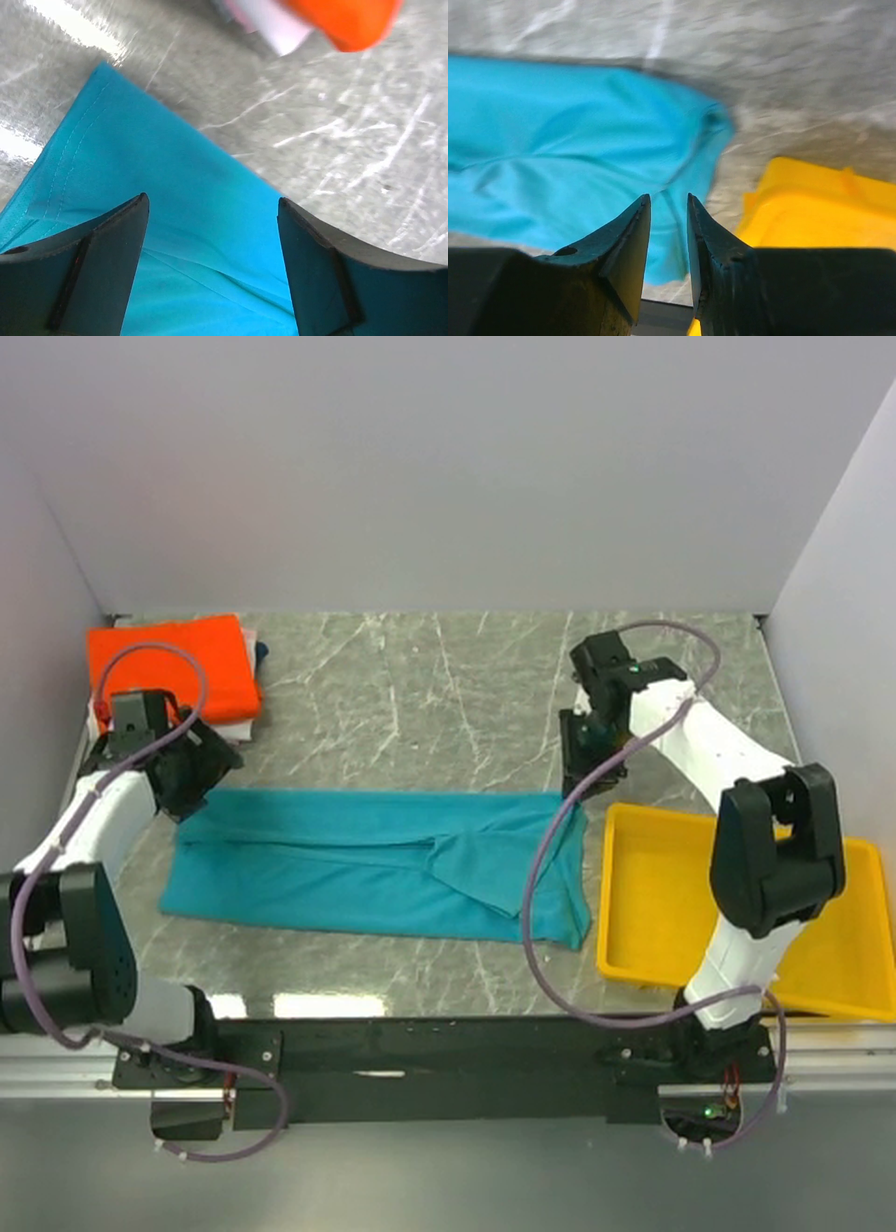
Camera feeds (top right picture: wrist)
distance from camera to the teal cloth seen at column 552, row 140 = 221 millimetres
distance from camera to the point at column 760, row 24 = 158 millimetres
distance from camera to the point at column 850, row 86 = 170 millimetres
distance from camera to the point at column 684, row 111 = 190 millimetres
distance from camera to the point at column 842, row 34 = 154 millimetres
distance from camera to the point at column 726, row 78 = 180 millimetres
